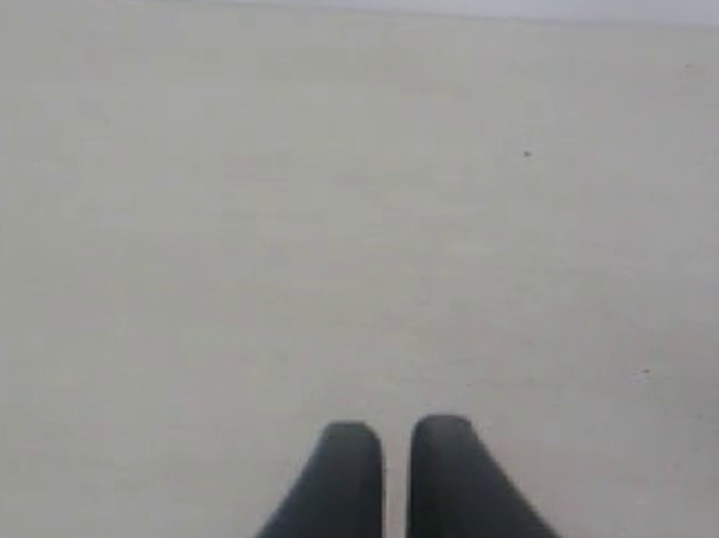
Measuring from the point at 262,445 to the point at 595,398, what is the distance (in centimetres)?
11.7

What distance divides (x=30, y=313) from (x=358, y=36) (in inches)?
11.39

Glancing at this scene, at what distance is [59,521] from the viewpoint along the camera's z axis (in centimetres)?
33.5

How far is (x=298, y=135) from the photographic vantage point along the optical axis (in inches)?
21.02

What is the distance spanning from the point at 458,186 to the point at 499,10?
19.0 centimetres

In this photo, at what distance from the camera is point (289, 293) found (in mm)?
429

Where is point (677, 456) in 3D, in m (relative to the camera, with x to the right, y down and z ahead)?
(0.105, 0.062, 0.361)

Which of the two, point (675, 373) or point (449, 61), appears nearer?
point (675, 373)

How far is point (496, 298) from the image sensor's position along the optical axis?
0.43 m

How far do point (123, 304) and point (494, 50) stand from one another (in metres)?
0.29

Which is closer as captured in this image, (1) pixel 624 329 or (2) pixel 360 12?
(1) pixel 624 329

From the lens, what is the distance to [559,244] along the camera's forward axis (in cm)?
46.2

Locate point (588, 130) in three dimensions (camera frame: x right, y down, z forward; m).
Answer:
(0.115, -0.069, 0.545)

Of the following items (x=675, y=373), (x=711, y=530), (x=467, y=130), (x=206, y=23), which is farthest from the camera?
(x=206, y=23)

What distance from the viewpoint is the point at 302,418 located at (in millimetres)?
372

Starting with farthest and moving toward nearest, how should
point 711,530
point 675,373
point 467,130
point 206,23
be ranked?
point 206,23, point 467,130, point 675,373, point 711,530

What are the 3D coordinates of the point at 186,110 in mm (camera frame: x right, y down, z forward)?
(-87, -80, 552)

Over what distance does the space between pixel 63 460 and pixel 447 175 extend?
22.7 cm

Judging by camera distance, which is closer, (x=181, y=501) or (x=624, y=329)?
(x=181, y=501)

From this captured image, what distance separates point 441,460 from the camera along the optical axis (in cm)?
10.8

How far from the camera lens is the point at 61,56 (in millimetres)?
599

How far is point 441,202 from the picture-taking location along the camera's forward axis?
0.49 meters

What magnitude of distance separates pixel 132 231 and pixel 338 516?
372mm
